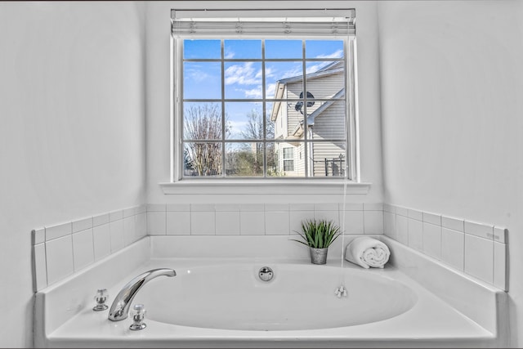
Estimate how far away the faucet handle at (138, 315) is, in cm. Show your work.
Edge pixels: (137, 304), (137, 330)
Real size ≈ 8.5 cm
Size in pixels = 330 - 304 = 26 px
Focal length ≈ 350 px
Depth = focal length × real size / size in pixels = 350 × 8.5 / 26 = 114.4 cm
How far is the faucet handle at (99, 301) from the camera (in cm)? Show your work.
Edge pixels: (100, 289), (100, 311)
Real size ≈ 8.2 cm
Size in pixels = 311 - 289 = 22 px
Depth = focal length × real size / size in pixels = 350 × 8.2 / 22 = 130.5 cm
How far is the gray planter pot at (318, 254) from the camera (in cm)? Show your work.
Edge pixels: (309, 252), (328, 252)
Real size ≈ 10.5 cm
Size in pixels = 328 - 309 = 19 px
Depth = focal length × real size / size in pixels = 350 × 10.5 / 19 = 193.4 cm
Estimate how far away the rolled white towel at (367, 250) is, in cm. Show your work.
Edge pixels: (344, 253), (390, 253)
Real size ≈ 24.7 cm
Size in pixels = 390 - 344 = 46 px
Depth = focal length × real size / size in pixels = 350 × 24.7 / 46 = 187.9 cm
